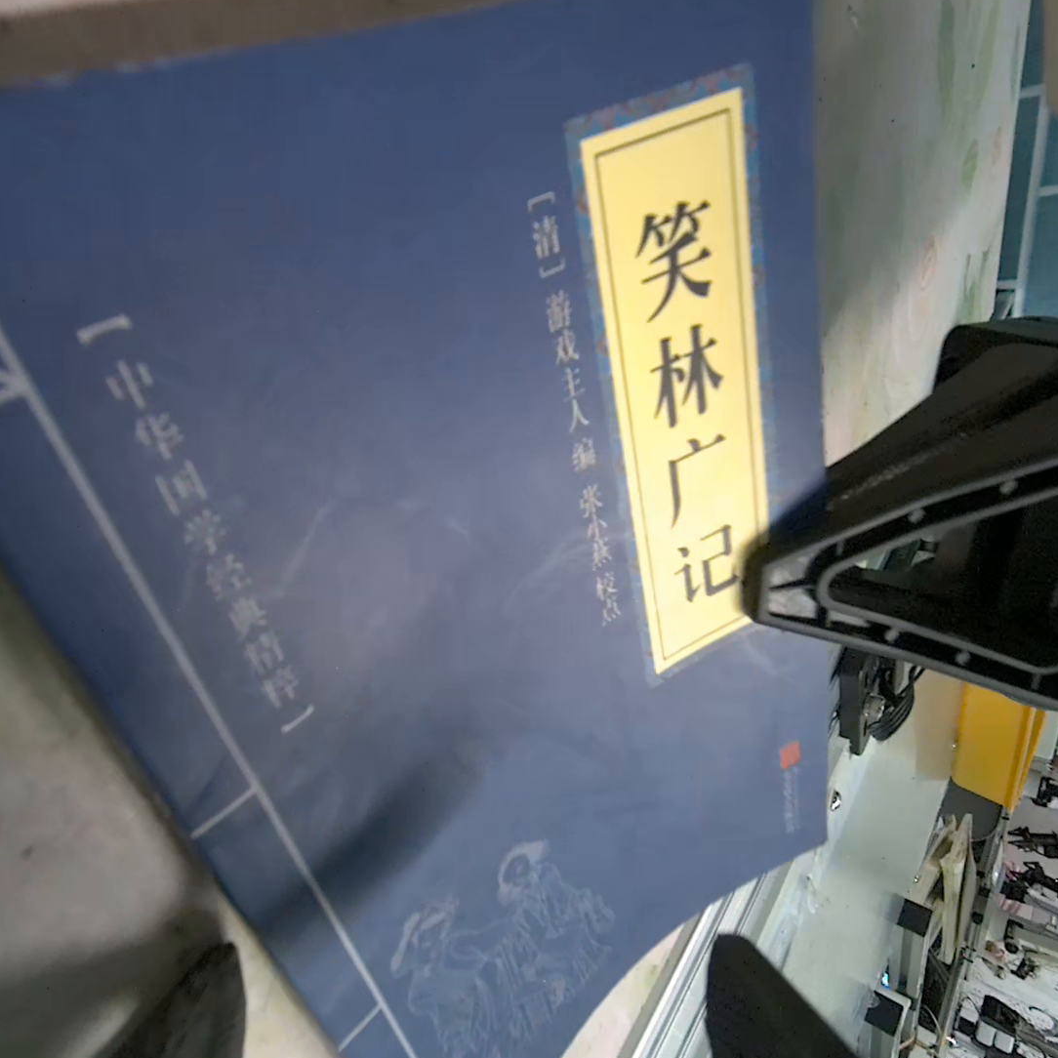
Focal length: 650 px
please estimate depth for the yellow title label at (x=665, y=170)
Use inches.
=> I'd say 4 in.
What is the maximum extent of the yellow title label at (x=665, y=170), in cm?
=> Looks like 9 cm.
